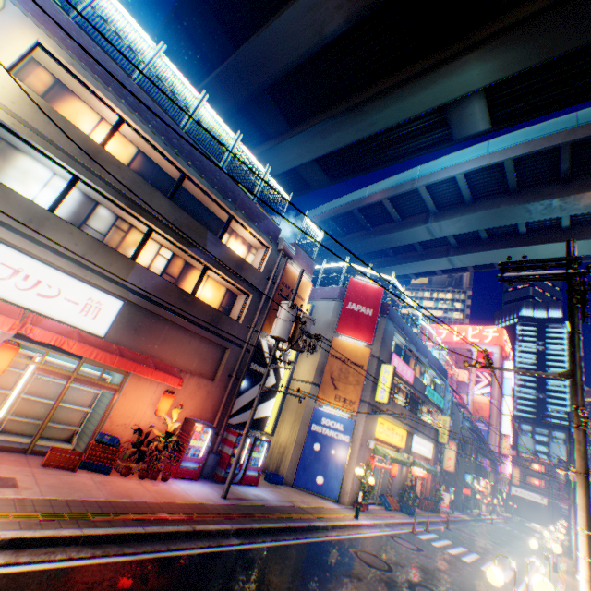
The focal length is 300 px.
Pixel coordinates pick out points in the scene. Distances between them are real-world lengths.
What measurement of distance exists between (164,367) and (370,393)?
42.5ft

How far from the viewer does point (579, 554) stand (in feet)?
18.2

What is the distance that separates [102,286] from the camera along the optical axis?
34.0ft

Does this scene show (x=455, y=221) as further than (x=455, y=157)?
Yes

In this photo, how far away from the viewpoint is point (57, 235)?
943 centimetres

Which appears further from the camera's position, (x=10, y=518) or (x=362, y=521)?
(x=362, y=521)

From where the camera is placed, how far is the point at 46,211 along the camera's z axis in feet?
30.3

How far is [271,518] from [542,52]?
25.4m

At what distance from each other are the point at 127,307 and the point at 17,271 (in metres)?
3.29

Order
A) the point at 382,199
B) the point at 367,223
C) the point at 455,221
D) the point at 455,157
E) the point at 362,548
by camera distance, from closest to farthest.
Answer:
1. the point at 362,548
2. the point at 455,157
3. the point at 455,221
4. the point at 382,199
5. the point at 367,223

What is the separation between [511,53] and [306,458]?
2506 cm

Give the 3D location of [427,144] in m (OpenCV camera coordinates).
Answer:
(10.57, -12.13, 23.73)

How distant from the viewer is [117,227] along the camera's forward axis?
11.7 metres

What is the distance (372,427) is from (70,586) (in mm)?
17070

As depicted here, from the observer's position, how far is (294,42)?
1864 cm

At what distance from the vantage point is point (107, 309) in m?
10.6

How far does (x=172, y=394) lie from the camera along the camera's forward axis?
11305mm

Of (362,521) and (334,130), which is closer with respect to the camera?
(362,521)

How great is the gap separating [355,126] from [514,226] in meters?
17.0

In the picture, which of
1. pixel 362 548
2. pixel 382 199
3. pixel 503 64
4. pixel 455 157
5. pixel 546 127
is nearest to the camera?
pixel 362 548

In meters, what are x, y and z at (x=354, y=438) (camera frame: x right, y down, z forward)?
(3.55, 8.64, 17.89)

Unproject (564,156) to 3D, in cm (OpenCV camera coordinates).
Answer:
(1818, -938, 1995)

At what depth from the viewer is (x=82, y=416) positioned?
11.4 metres
